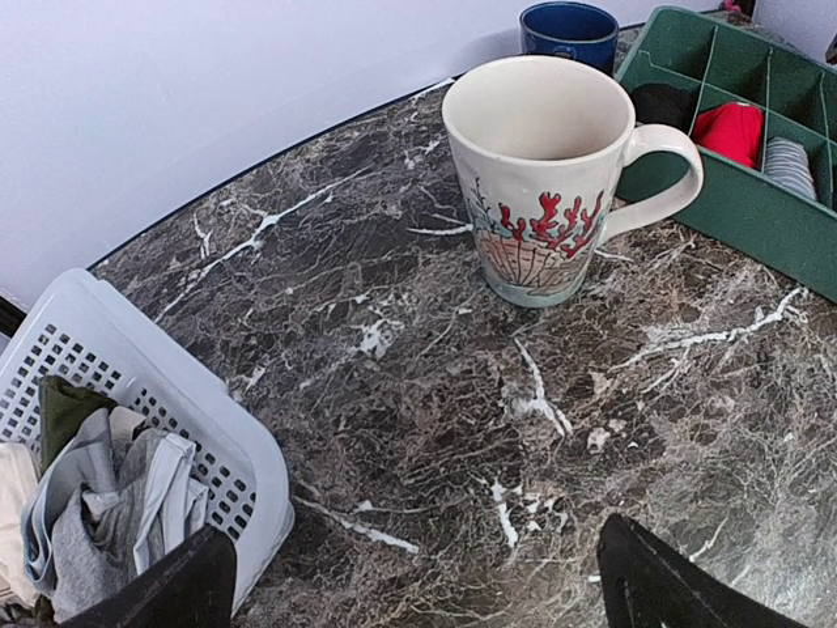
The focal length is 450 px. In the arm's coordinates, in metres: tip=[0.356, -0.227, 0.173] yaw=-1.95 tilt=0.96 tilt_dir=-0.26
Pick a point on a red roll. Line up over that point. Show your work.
Red roll: at (729, 131)
Going straight down, the gripper lands at: (464, 554)
Gap right in the picture: about 0.226 m
Gap up in the picture: about 0.245 m
Picture right, in the arm's axes = (cos(yaw), sin(yaw)) = (cos(-1.95), sin(-1.95)) = (-0.370, -0.929)
Picture up, in the arm's axes = (-sin(yaw), cos(yaw)) = (0.929, -0.370)
Move = gap right * picture right + gap up * picture up = 0.226 * (-0.370, -0.929) + 0.245 * (0.929, -0.370) = (0.144, -0.301) m
Target = tip + move = (0.356, -0.227) + (0.144, -0.301) = (0.500, -0.528) m
Length of the move = sqrt(0.144^2 + (-0.301)^2) = 0.334 m
Lined up to begin with (within 0.02 m)? 0.334 >= 0.02, so no
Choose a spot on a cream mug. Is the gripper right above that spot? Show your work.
Cream mug: at (543, 172)
Going straight down, the gripper lands at: (464, 554)
Gap right in the picture: about 0.052 m
Gap up in the picture: about 0.138 m
Picture right, in the arm's axes = (cos(yaw), sin(yaw)) = (cos(-1.95), sin(-1.95)) = (-0.370, -0.929)
Picture up, in the arm's axes = (-sin(yaw), cos(yaw)) = (0.929, -0.370)
Move = gap right * picture right + gap up * picture up = 0.052 * (-0.370, -0.929) + 0.138 * (0.929, -0.370) = (0.109, -0.099) m
Target = tip + move = (0.356, -0.227) + (0.109, -0.099) = (0.465, -0.326) m
Length of the move = sqrt(0.109^2 + (-0.099)^2) = 0.147 m
Lined up (within 0.02 m)? 0.147 >= 0.02, so no
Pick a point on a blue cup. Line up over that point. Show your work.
Blue cup: at (569, 26)
Going straight down, the gripper lands at: (464, 554)
Gap right in the picture: about 0.144 m
Gap up in the picture: about 0.415 m
Picture right, in the arm's axes = (cos(yaw), sin(yaw)) = (cos(-1.95), sin(-1.95)) = (-0.370, -0.929)
Picture up, in the arm's axes = (-sin(yaw), cos(yaw)) = (0.929, -0.370)
Move = gap right * picture right + gap up * picture up = 0.144 * (-0.370, -0.929) + 0.415 * (0.929, -0.370) = (0.332, -0.287) m
Target = tip + move = (0.356, -0.227) + (0.332, -0.287) = (0.688, -0.514) m
Length of the move = sqrt(0.332^2 + (-0.287)^2) = 0.439 m
Lined up to begin with (within 0.02 m)? 0.439 >= 0.02, so no
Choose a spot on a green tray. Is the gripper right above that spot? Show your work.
Green tray: at (733, 211)
Going straight down, the gripper lands at: (464, 554)
Gap right in the picture: about 0.207 m
Gap up in the picture: about 0.187 m
Picture right, in the arm's axes = (cos(yaw), sin(yaw)) = (cos(-1.95), sin(-1.95)) = (-0.370, -0.929)
Picture up, in the arm's axes = (-sin(yaw), cos(yaw)) = (0.929, -0.370)
Move = gap right * picture right + gap up * picture up = 0.207 * (-0.370, -0.929) + 0.187 * (0.929, -0.370) = (0.097, -0.261) m
Target = tip + move = (0.356, -0.227) + (0.097, -0.261) = (0.453, -0.488) m
Length of the move = sqrt(0.097^2 + (-0.261)^2) = 0.278 m
Lined up (within 0.02 m)? 0.278 >= 0.02, so no
